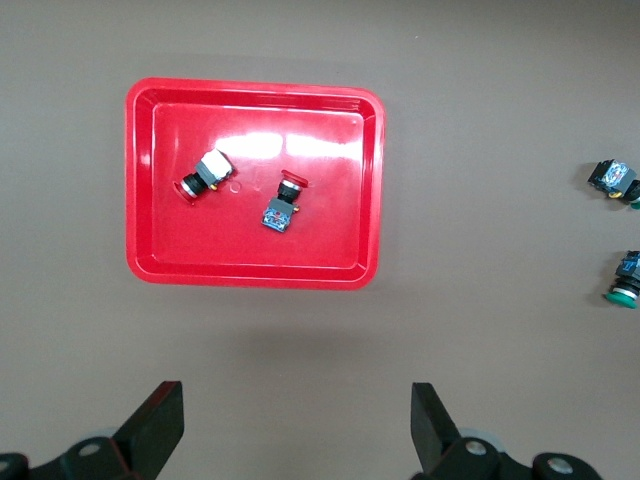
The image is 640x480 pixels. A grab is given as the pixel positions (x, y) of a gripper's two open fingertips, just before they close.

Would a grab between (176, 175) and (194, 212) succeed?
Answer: Yes

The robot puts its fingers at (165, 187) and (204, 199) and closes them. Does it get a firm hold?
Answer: No

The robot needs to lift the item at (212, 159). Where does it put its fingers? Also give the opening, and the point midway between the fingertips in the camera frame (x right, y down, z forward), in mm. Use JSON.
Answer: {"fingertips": [[192, 161], [221, 195]], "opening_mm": 58, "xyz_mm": [-156, -88, 521]}

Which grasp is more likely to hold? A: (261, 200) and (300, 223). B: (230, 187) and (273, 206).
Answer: A

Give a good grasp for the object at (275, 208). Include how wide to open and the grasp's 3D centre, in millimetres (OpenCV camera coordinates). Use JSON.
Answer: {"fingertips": [[266, 193], [305, 210]], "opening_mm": 58, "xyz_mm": [-50, -57, 528]}

